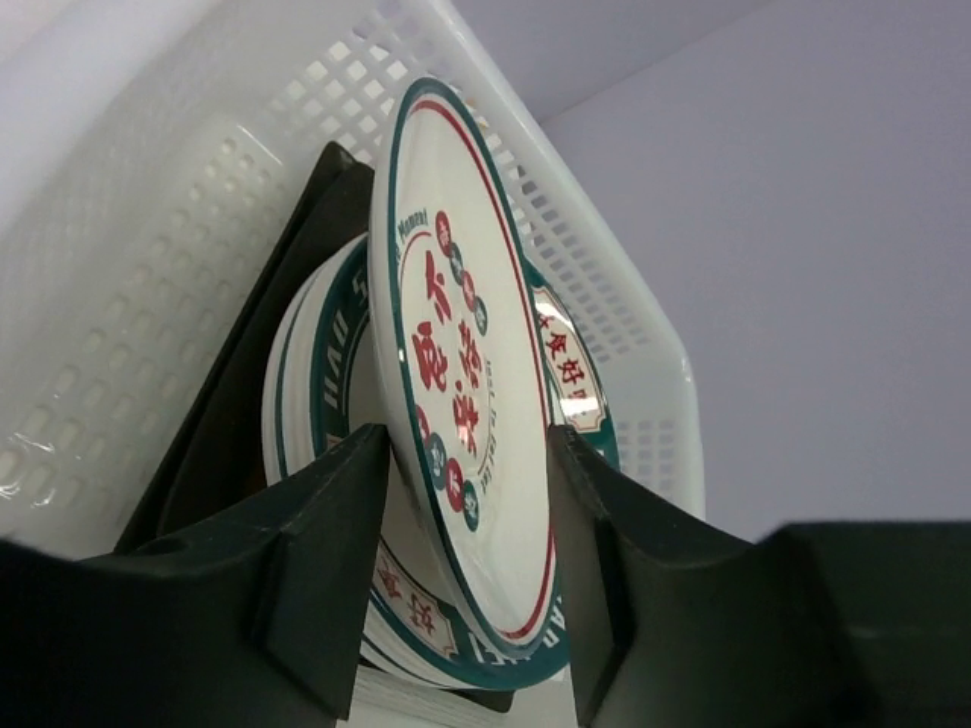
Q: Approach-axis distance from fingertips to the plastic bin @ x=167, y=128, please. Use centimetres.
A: 12.8
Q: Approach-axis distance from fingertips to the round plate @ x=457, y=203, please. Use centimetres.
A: 8.9
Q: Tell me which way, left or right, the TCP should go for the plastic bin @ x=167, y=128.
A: left
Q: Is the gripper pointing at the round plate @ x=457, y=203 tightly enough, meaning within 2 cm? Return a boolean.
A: True
